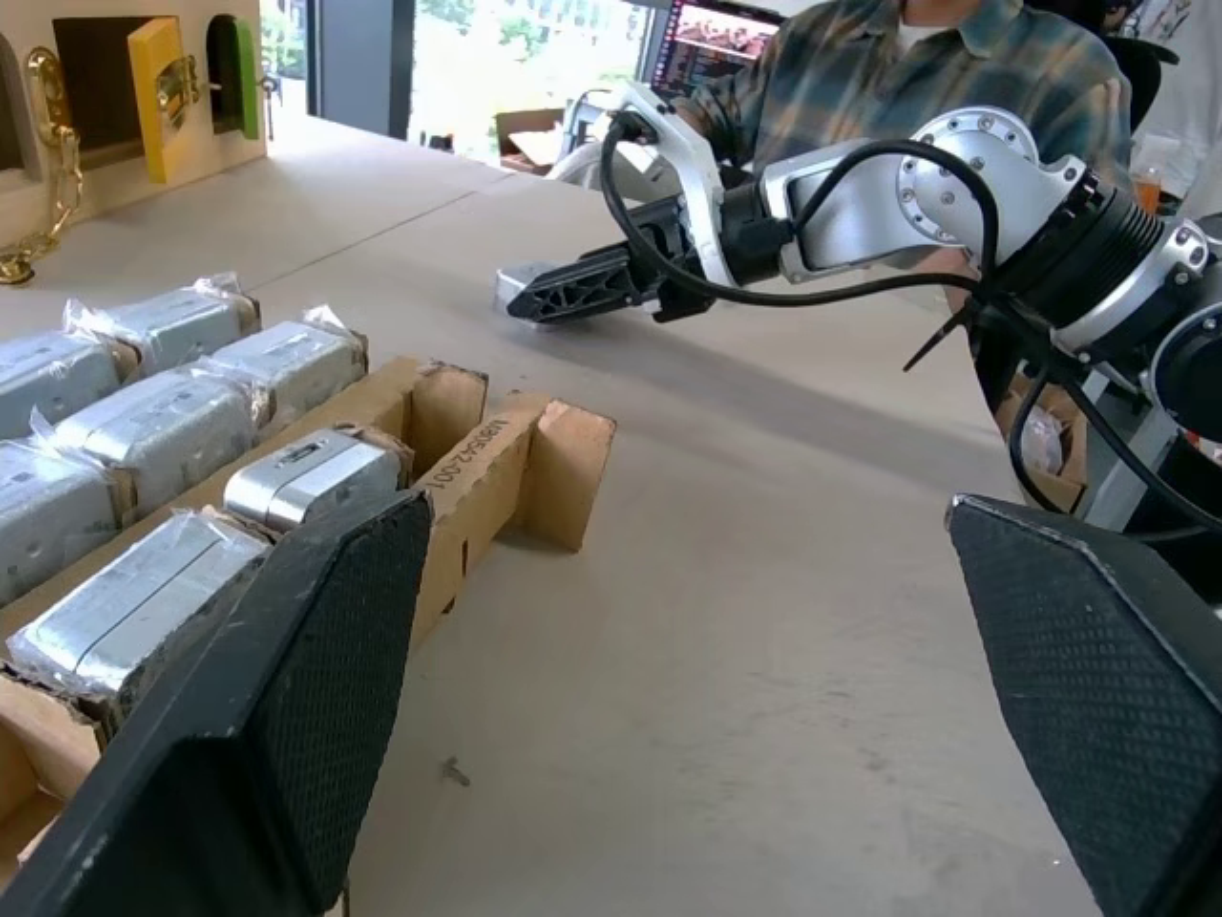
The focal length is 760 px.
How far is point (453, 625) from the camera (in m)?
0.227
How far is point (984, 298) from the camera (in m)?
0.341
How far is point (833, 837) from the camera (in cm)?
19.0
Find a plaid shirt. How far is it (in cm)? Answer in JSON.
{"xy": [833, 81], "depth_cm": 99.4}
